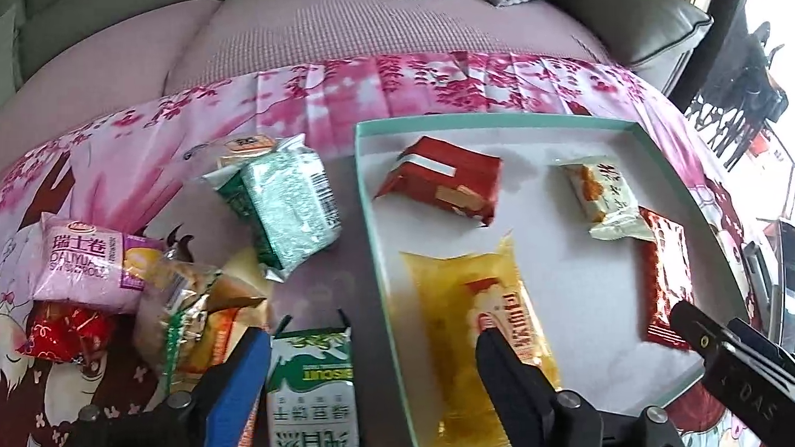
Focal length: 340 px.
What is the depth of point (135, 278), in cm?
15.5
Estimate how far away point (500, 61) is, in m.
0.34
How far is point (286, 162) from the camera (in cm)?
16.7
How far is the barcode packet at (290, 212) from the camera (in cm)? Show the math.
Real size ≈ 5.8 cm
Endpoints: (258, 156), (313, 253)
Size in the image = √((313 − 258)² + (253 − 156)²) = 112 px
Distance from the camera = focal length × real size ÷ size in the image = 340 × 5.8 ÷ 112 = 17.6 cm
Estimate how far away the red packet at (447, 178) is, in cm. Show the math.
Real size ≈ 6.7 cm
Endpoints: (394, 164), (497, 191)
Size in the image = √((497 − 394)² + (191 − 164)²) = 106 px
Distance from the camera = focal length × real size ÷ size in the image = 340 × 6.7 ÷ 106 = 21.5 cm
